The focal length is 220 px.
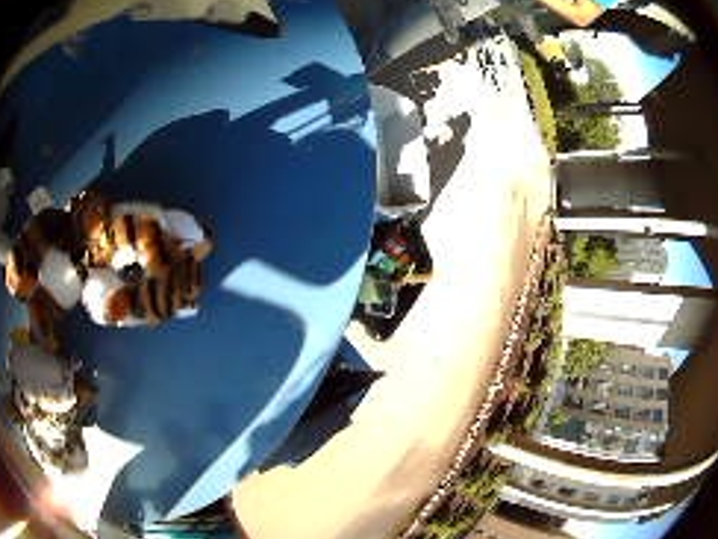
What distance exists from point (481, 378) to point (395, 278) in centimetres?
311.4

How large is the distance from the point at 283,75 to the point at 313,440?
877 millimetres

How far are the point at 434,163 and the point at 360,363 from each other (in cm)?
177.3

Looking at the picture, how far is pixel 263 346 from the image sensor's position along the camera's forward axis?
0.228m

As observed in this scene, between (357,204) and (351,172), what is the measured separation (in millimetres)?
45

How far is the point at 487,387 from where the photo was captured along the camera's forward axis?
337.2 centimetres

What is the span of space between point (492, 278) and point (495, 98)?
336.7 cm

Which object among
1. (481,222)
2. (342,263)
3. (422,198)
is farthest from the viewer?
(481,222)

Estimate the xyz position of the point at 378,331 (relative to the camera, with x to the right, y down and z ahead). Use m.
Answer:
(0.091, 0.295, 1.037)

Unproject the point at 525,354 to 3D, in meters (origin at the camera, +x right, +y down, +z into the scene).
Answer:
(3.928, 2.057, 4.291)

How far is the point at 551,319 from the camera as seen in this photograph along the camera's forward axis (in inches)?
173.90

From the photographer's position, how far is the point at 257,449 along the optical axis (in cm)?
22.4

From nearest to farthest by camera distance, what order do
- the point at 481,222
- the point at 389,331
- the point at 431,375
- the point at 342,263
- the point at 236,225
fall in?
the point at 236,225, the point at 342,263, the point at 389,331, the point at 431,375, the point at 481,222

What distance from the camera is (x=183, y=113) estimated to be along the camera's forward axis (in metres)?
0.146

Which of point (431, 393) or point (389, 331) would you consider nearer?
point (389, 331)

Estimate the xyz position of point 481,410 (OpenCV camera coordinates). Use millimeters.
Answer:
(2262, 2640, 3375)

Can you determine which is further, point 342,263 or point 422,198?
point 422,198

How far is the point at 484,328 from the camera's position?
9.350 feet

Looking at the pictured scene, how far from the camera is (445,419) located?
244.6 centimetres

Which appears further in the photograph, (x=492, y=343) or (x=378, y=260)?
(x=492, y=343)

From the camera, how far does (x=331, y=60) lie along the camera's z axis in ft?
0.778

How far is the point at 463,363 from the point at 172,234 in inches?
119.83

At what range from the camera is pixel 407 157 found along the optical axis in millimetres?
661
